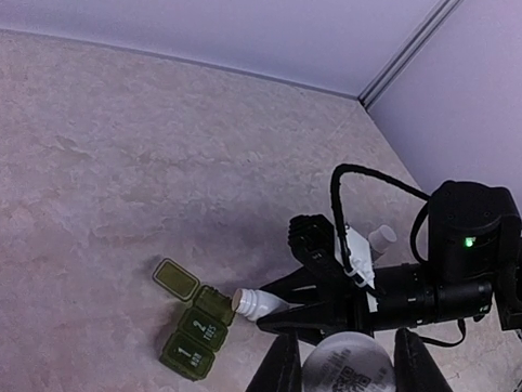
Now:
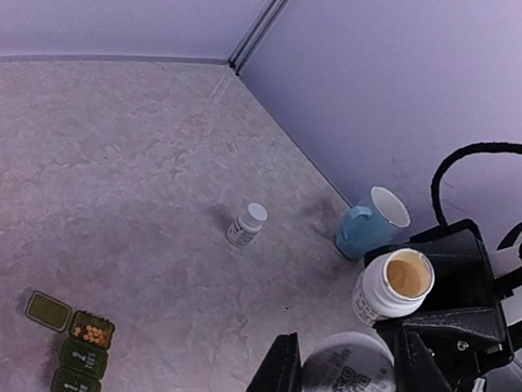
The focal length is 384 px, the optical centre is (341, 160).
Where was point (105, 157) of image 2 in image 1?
[248, 160]
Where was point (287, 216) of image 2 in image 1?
[406, 246]
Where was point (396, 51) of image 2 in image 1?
[521, 106]
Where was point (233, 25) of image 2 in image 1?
[368, 64]
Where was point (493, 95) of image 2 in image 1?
out of view
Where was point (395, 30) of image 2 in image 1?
[521, 86]
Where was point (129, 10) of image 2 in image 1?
[278, 34]
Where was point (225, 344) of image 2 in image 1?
hidden
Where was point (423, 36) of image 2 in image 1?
out of view
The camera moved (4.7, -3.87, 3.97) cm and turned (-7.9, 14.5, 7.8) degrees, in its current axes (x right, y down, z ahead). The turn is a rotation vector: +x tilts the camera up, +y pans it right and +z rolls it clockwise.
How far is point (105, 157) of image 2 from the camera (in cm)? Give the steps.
Match in image 1: (248, 160)
Lens distortion: too large to triangulate
Estimated depth ~ 43.5 cm
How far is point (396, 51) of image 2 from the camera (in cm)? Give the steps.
Match in image 1: (521, 106)
Lens distortion: too large to triangulate
Estimated depth ~ 74.2 cm
